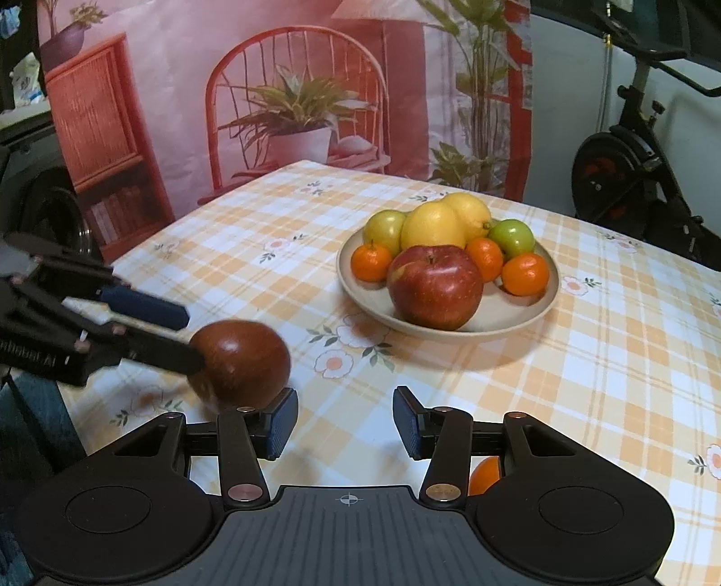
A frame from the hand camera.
(1) closer to camera: the spot at pixel (x=389, y=354) or the spot at pixel (x=101, y=92)?
Solution: The spot at pixel (x=389, y=354)
(2) For the spot at pixel (x=452, y=140) and the spot at pixel (x=327, y=403), which is farther from the camera?
Solution: The spot at pixel (x=452, y=140)
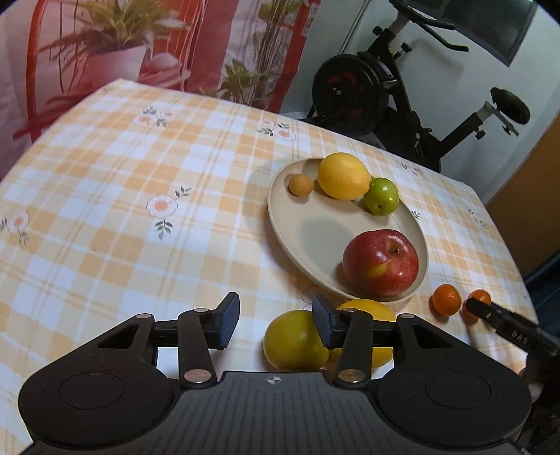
(3) closer to camera: the spot at pixel (x=455, y=138) or the spot at pixel (x=358, y=286)?
Solution: The spot at pixel (x=358, y=286)
(4) For the spot at pixel (x=142, y=245) and the spot at pixel (x=204, y=156), which is farther from the camera?
Solution: The spot at pixel (x=204, y=156)
